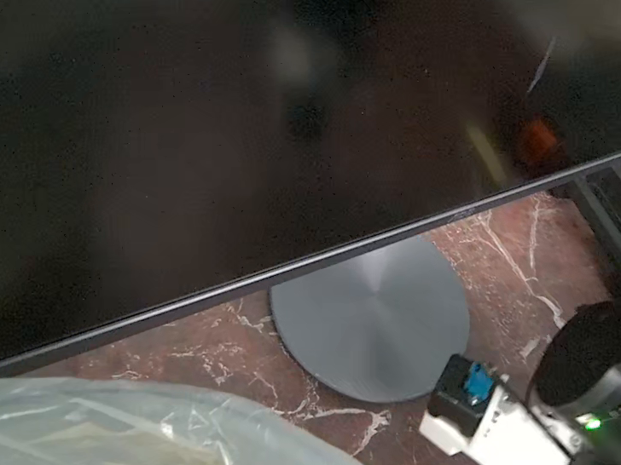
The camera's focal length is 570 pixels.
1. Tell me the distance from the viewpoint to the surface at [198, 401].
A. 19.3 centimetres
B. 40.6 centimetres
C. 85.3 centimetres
A
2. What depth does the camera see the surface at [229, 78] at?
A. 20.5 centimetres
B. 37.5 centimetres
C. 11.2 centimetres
A
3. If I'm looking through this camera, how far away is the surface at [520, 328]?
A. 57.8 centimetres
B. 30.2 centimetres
A
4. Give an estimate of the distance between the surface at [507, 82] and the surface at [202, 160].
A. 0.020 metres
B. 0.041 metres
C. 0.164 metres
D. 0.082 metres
C
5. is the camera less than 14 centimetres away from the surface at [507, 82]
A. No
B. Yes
A
